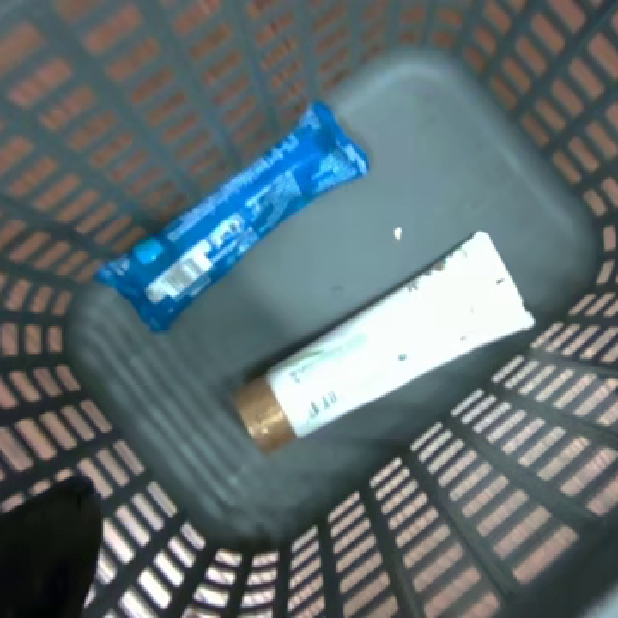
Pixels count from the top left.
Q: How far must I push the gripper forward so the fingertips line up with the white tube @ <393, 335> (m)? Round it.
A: around 0.26 metres
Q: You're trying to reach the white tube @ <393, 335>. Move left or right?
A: right
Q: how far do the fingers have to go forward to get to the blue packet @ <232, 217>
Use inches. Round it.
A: around 11 inches
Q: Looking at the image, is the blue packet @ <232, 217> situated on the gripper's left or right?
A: left
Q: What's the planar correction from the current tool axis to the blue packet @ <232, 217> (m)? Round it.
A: left 0.08 metres / down 0.04 metres
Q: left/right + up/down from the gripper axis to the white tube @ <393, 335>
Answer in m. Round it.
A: right 0.03 metres / down 0.11 metres
